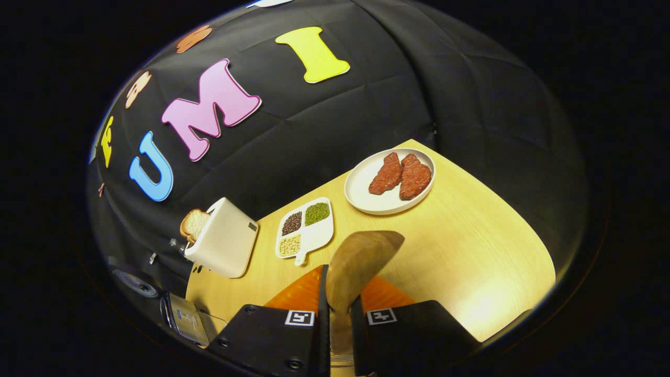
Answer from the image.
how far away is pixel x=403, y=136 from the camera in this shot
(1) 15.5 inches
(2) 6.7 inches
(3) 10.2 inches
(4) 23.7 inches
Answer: (4)
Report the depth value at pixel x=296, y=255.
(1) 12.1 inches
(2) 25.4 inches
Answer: (1)
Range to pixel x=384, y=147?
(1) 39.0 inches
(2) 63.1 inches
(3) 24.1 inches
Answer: (3)
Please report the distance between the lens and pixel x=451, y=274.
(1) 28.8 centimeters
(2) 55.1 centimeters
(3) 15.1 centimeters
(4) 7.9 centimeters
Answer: (3)
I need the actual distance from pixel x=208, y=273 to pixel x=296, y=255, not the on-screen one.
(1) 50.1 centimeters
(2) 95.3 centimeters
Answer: (1)
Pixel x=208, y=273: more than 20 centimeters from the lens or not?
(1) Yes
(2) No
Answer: (1)
